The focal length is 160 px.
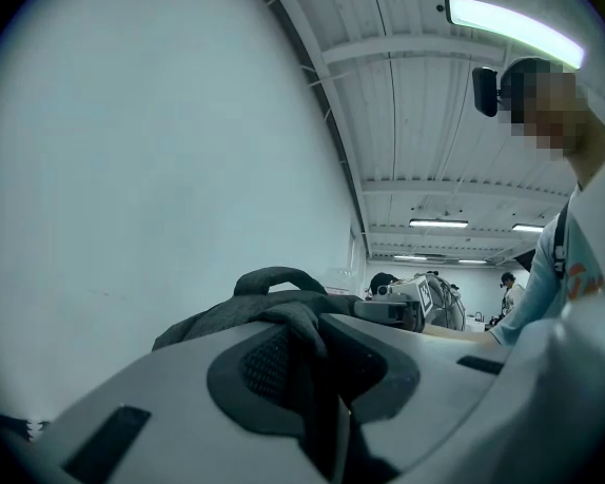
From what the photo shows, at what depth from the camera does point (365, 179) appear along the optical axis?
102.88 inches

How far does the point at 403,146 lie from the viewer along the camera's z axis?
1.710m

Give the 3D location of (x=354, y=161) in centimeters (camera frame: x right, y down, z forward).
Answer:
(70.6, -109.6, 196.1)

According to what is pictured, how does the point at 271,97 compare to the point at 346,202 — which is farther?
the point at 346,202

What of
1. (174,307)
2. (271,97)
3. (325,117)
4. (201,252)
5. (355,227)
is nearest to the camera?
(174,307)

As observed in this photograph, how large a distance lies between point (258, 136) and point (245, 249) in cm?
52.7

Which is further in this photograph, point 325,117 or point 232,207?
point 325,117

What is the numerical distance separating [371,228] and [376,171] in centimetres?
251.8

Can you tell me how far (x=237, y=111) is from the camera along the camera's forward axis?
0.520 metres

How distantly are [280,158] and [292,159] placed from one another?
135mm

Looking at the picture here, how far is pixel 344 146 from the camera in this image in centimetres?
172.2

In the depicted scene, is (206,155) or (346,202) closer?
(206,155)

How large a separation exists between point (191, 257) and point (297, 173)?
835 millimetres

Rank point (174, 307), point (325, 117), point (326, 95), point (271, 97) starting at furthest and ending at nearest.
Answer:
point (325, 117) > point (326, 95) > point (271, 97) > point (174, 307)

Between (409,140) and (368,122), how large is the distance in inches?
24.39

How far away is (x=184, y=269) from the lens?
0.416 metres

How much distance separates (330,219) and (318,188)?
0.464 metres

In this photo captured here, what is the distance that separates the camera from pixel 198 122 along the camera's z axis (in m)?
0.392

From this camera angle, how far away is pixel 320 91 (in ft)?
3.964

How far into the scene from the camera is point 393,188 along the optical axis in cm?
244.3

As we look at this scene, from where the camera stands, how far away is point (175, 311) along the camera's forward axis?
0.381 m

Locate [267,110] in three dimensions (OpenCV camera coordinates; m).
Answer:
(-0.190, -0.680, 0.673)

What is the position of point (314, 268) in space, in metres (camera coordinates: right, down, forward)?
(0.106, 0.233, 1.385)
